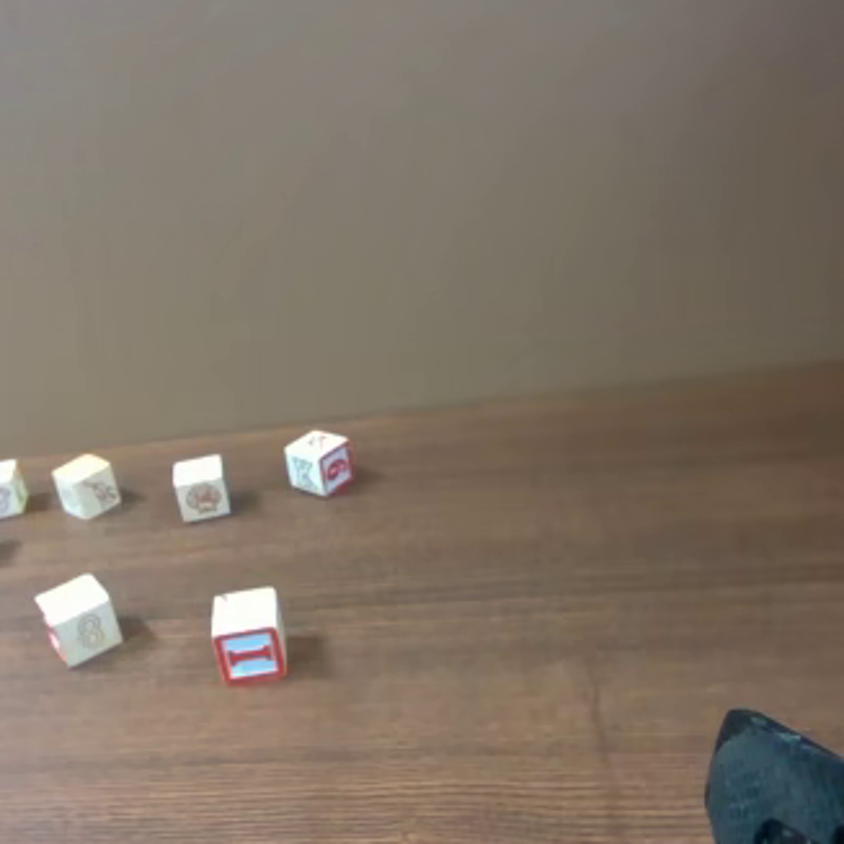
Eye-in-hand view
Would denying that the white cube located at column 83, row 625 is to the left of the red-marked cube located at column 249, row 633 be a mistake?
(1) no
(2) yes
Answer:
2
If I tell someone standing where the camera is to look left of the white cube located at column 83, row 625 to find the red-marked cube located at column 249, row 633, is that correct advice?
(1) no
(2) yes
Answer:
1
